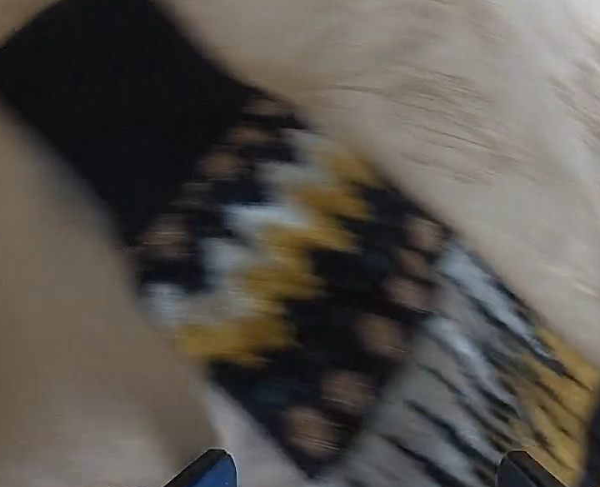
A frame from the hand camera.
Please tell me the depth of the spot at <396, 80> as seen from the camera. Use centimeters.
Roughly 23.8cm
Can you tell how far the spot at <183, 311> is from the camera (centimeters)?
Roughly 16.4cm
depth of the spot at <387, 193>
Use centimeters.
Roughly 21.3cm
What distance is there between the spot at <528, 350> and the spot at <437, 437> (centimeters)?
Roughly 6.1cm
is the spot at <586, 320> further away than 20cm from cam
Yes
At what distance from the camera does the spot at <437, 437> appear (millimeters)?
Roughly 182mm
